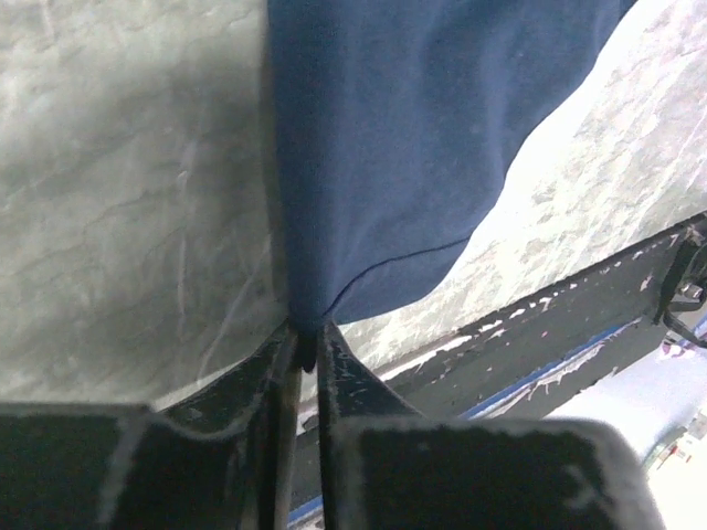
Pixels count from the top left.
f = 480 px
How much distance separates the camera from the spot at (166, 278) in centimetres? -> I'd say 11.7 cm.
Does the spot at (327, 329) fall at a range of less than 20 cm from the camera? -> yes
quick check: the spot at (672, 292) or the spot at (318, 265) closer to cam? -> That's the spot at (318, 265).
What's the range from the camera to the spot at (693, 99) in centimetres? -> Maybe 22.8 cm.
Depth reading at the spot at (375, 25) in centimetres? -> Roughly 11.4 cm from the viewpoint.
